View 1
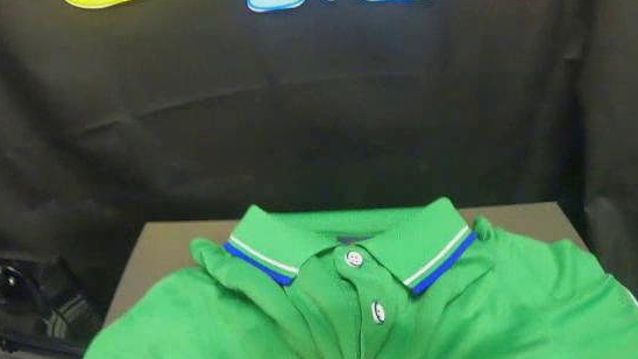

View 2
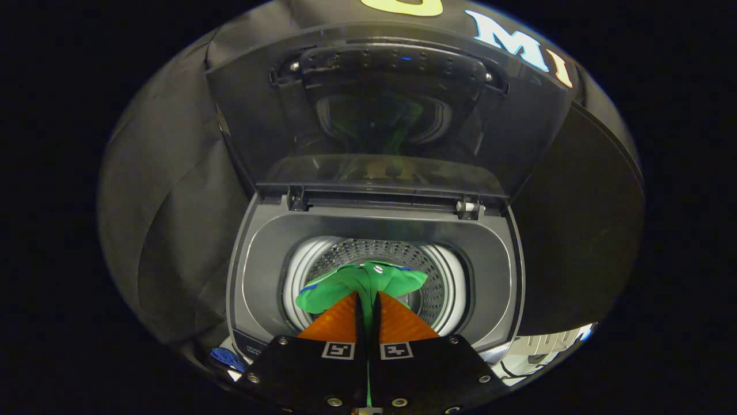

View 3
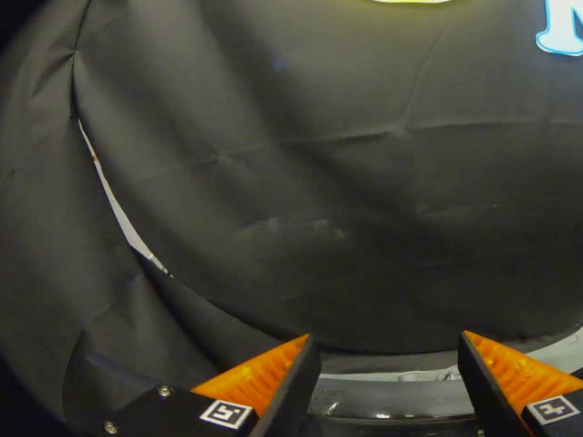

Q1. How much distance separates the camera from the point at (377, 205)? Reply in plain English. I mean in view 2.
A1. The point at (377, 205) is at a depth of 23.8 cm.

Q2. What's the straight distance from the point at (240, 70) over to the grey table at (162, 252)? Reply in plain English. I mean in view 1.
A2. The distance of the point at (240, 70) from the grey table at (162, 252) is about 52.5 cm.

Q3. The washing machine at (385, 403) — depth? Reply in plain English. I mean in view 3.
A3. From where the picture was taken, the washing machine at (385, 403) is about 25.2 cm away.

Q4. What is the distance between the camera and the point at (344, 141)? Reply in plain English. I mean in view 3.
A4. From where the picture was taken, the point at (344, 141) is about 50.4 cm away.

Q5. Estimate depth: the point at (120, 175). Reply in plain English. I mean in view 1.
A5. The camera sees the point at (120, 175) at a depth of 77.1 cm.

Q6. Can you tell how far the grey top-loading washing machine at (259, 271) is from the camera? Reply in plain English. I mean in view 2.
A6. The camera is separated from the grey top-loading washing machine at (259, 271) by 20.3 cm.

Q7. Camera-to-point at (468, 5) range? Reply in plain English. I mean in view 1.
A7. From the lens, the point at (468, 5) is about 65.3 cm away.

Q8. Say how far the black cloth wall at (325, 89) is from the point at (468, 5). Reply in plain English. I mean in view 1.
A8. The segment joining the black cloth wall at (325, 89) and the point at (468, 5) has a length of 35.7 cm.

